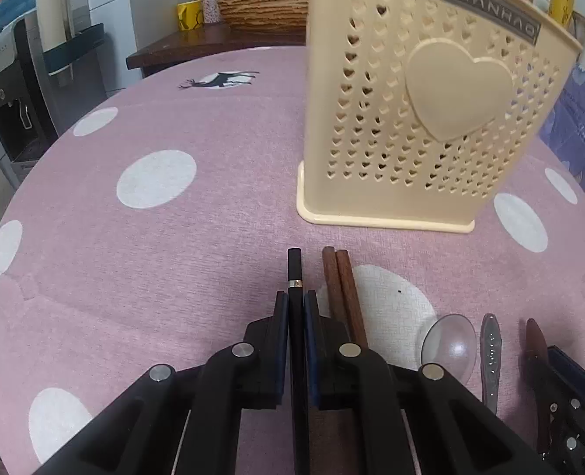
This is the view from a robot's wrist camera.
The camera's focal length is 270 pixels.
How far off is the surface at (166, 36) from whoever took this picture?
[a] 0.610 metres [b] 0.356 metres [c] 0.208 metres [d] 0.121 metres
a
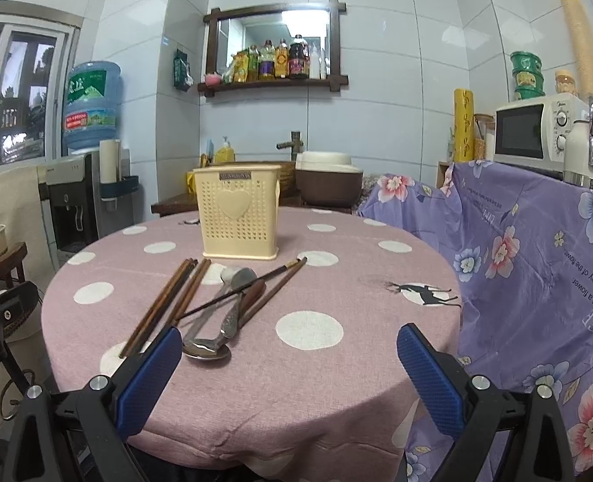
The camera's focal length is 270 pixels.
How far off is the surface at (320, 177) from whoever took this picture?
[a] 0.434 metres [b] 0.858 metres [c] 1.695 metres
b
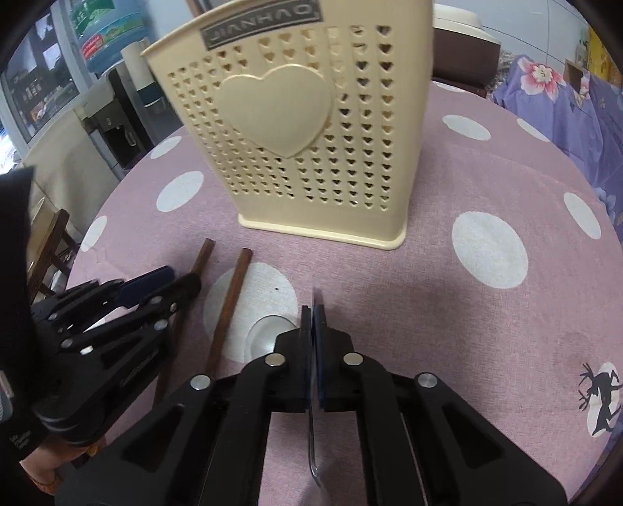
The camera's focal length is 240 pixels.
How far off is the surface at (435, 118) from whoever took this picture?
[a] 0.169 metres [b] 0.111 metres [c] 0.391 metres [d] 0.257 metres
d
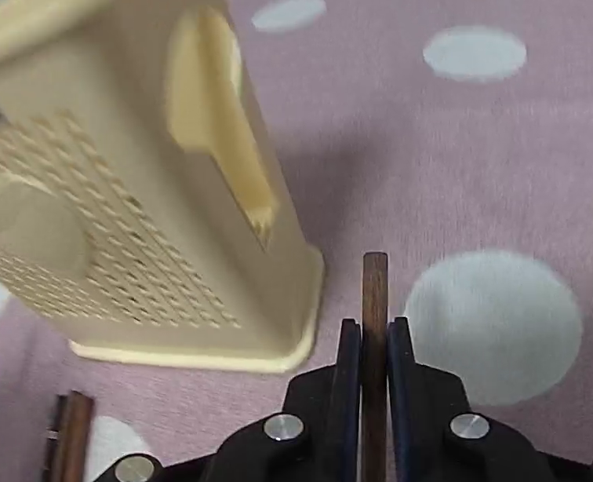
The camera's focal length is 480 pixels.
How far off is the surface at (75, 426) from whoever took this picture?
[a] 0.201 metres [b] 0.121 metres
a
